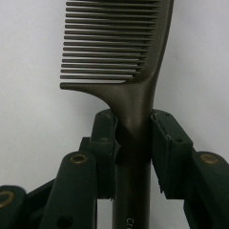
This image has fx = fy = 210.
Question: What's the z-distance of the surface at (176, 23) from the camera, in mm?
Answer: about 141 mm

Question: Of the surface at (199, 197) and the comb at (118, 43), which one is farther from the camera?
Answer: the comb at (118, 43)

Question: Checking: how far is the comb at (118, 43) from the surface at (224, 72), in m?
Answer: about 0.082 m

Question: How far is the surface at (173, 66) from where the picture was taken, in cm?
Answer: about 13.9 cm

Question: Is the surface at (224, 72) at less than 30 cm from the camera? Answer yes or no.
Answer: yes

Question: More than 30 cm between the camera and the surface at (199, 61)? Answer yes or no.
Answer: no

